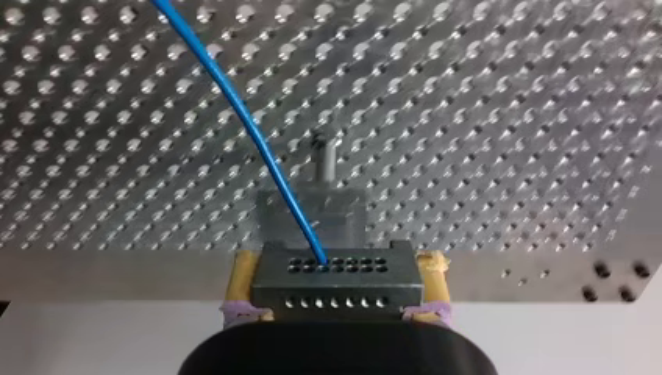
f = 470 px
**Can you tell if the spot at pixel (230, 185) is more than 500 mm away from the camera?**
no

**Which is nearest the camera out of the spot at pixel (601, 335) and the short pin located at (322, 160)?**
the short pin located at (322, 160)

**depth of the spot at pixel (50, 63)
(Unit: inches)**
10.2 in

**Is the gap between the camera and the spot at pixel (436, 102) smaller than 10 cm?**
no

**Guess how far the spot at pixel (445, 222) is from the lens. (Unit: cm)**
33.0 cm

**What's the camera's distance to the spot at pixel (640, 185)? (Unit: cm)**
30.5 cm

